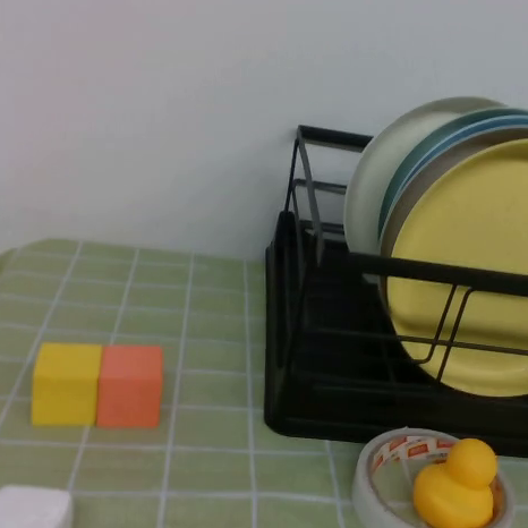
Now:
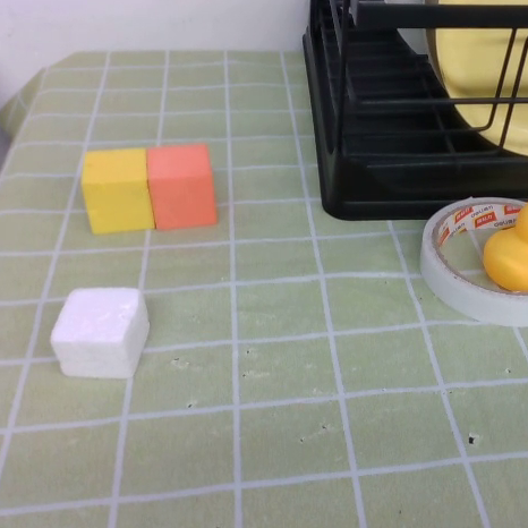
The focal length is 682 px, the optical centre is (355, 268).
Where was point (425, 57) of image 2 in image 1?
[375, 286]
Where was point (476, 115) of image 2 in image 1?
[417, 348]
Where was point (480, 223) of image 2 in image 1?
[413, 453]
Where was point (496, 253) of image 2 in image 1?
[426, 488]
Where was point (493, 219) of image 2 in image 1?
[425, 450]
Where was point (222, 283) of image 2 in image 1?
[153, 492]
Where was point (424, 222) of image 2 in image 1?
[360, 447]
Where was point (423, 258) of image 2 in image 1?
[355, 486]
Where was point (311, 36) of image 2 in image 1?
[274, 253]
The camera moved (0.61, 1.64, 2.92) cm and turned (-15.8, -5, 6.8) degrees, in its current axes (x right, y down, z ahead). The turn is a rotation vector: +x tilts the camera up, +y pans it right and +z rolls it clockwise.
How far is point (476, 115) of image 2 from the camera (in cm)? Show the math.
Match in image 1: (417, 348)
Lens distortion: small
Without the rotation = (417, 348) rotated by (15.8, 5, -6.8) degrees = (476, 147)
Parallax in y = 147 - 115 = 32 px
Pixels from centre = 147 - 268 = -121 px
Depth = (focal length * move down - pixels from centre * move ahead) / parallax = (682 * 1.64 - (-121) * 2.92) / 32 = (1118.48 - (-353.32)) / 32 = 1471.8 / 32 = 46.0 cm
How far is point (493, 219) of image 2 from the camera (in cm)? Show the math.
Match in image 1: (425, 450)
Lens distortion: small
Without the rotation = (425, 450) rotated by (15.8, 5, -6.8) degrees = (493, 246)
Parallax in y = 246 - 219 = 27 px
Pixels from centre = 246 - 268 = -22 px
Depth = (focal length * move down - pixels from centre * move ahead) / parallax = (682 * 1.64 - (-22) * 2.92) / 27 = (1118.48 - (-64.24)) / 27 = 1182.72 / 27 = 43.8 cm
